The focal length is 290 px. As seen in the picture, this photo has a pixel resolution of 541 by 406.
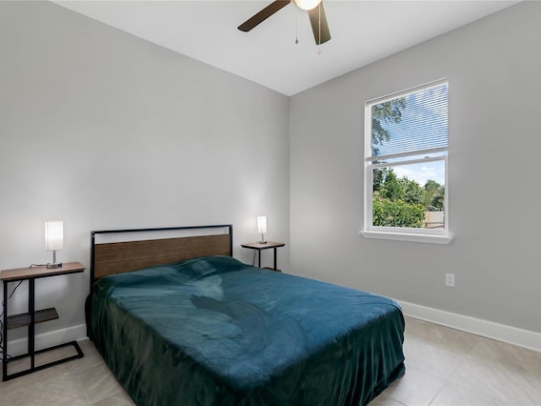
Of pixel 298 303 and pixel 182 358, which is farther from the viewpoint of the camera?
pixel 298 303

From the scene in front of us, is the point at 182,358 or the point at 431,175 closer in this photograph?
the point at 182,358

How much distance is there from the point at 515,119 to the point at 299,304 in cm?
230

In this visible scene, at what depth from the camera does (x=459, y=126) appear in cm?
268

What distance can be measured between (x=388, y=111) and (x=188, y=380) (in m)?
3.22

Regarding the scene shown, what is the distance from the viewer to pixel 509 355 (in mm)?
2197

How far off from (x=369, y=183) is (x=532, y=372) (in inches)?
81.9

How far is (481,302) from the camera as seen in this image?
2.55 metres

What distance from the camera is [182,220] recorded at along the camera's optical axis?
10.2 feet

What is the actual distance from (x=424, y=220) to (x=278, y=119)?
233 cm

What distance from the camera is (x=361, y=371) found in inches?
61.5

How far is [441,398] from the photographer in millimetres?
1725

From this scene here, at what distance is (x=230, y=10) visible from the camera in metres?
2.42

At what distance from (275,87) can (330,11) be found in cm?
162

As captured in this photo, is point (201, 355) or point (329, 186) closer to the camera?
point (201, 355)

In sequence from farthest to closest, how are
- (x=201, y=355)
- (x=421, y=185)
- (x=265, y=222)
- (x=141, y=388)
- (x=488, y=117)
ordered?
(x=265, y=222) → (x=421, y=185) → (x=488, y=117) → (x=141, y=388) → (x=201, y=355)

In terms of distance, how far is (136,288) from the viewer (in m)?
2.26

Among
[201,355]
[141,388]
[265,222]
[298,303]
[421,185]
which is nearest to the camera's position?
[201,355]

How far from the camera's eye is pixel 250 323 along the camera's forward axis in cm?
164

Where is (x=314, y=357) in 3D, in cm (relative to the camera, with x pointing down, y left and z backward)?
(71, -20, -134)

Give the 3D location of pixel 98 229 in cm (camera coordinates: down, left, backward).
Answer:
(23, 151, -255)

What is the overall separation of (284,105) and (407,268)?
2.72 meters

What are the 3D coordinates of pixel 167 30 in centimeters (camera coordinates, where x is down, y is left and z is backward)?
(-161, 96, -270)
